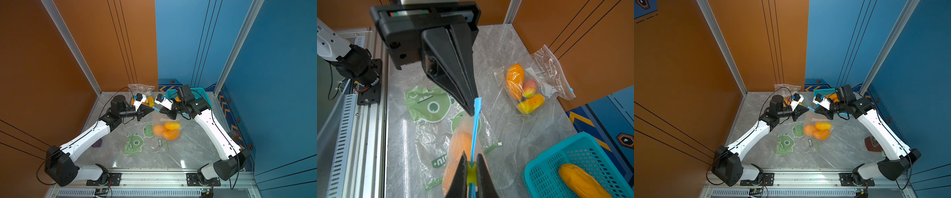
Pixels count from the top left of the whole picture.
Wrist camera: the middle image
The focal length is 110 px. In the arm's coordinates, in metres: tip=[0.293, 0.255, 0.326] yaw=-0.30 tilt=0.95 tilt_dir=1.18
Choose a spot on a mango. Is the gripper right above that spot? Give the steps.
Mango: at (581, 181)
Where the gripper would land: (472, 160)
Gap right in the image ≈ 0.353 m
Gap up in the image ≈ -0.051 m
Image right, in the arm's axes = (cos(yaw), sin(yaw)) = (cos(-0.30), sin(-0.30)) = (0.955, -0.296)
Image up, in the arm's axes = (-sin(yaw), cos(yaw)) = (0.296, 0.955)
Move = gap right · image right + gap up · image up = 0.353 · (0.955, -0.296) + (-0.051) · (0.296, 0.955) = (0.322, -0.153) m
New position = tip + move = (0.293, 0.255) + (0.322, -0.153) = (0.615, 0.102) m
Distance to move = √(0.322² + (-0.153)²) = 0.357 m
Lined up (within 0.02 m)? 0.357 ≥ 0.02, so no
